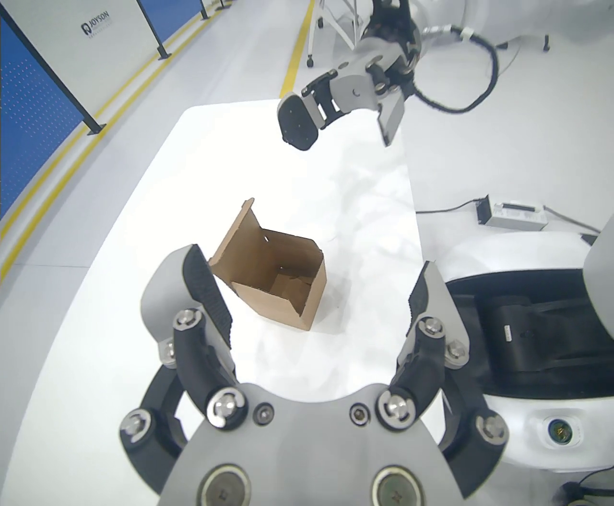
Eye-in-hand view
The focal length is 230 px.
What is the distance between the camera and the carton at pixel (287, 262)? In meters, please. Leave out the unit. 0.335
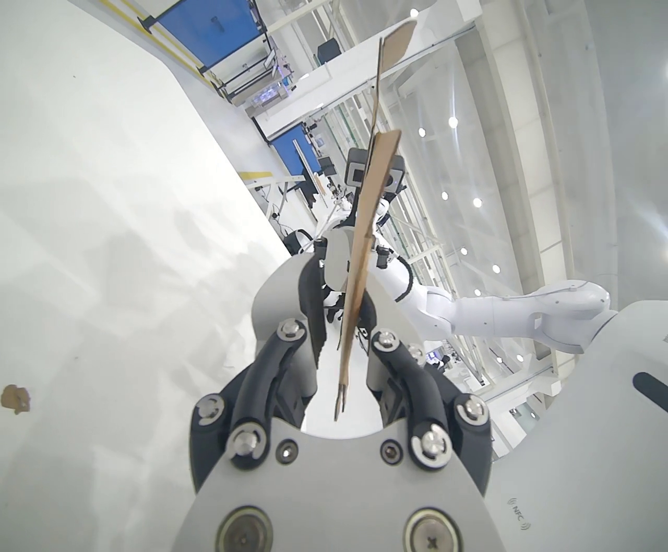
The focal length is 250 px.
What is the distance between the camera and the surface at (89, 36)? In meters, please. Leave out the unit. 0.265
